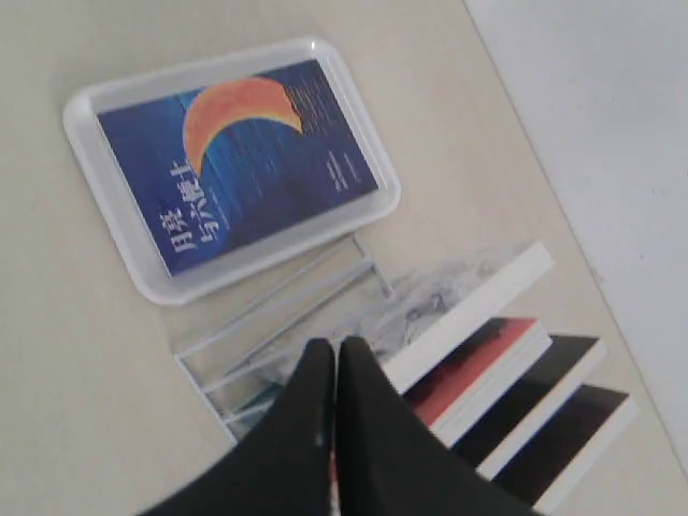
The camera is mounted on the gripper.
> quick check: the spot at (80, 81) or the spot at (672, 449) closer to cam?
The spot at (80, 81).
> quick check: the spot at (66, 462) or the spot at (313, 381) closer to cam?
The spot at (313, 381).
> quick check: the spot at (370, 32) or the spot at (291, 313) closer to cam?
The spot at (291, 313).
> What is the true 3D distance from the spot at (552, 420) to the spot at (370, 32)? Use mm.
419 mm.
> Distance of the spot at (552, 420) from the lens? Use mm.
321 mm.
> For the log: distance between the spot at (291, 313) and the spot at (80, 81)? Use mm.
258 mm.
